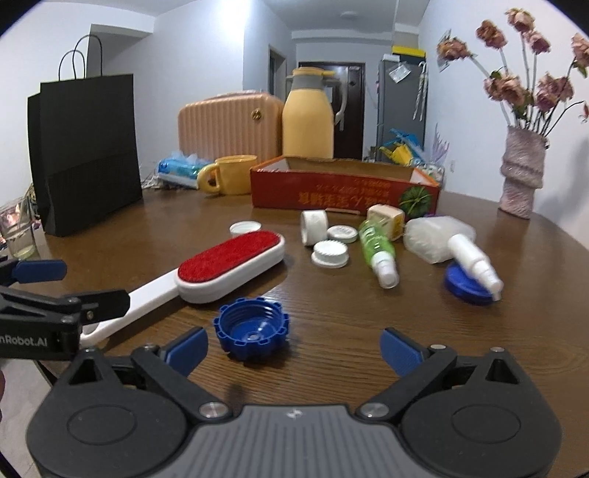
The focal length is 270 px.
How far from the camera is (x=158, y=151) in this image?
9.911ft

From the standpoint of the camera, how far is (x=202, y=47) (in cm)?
226.3

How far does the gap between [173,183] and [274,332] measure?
0.604 meters

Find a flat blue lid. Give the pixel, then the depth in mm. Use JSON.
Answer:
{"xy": [466, 285], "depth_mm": 238}

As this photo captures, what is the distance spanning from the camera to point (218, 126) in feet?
2.171

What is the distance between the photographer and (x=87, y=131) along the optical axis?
391mm

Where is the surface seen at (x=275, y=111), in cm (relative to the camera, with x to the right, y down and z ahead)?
(-5.2, -40.1, 63.3)

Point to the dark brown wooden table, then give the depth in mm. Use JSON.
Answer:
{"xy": [491, 328], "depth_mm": 204}

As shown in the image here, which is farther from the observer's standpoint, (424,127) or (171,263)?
(424,127)

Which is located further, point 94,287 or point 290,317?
point 94,287

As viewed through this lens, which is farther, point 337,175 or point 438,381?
point 337,175

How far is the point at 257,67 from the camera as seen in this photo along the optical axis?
8.792 feet

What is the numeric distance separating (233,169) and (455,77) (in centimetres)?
199.5

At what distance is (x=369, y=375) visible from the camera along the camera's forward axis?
0.565 ft

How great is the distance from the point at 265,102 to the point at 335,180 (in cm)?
36.2

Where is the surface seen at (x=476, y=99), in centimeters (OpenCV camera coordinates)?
(108.6, -100.1, 114.3)

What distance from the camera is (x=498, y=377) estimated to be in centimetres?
6.9

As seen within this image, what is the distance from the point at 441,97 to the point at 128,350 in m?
2.724

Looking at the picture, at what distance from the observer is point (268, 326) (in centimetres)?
20.2

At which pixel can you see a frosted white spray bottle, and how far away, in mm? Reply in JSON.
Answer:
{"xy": [472, 259], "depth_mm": 235}

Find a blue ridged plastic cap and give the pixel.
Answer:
(252, 333)

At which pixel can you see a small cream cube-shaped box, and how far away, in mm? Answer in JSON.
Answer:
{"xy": [387, 219], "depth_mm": 353}

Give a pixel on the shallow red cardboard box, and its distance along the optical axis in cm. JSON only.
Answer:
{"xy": [342, 189], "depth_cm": 43.5}
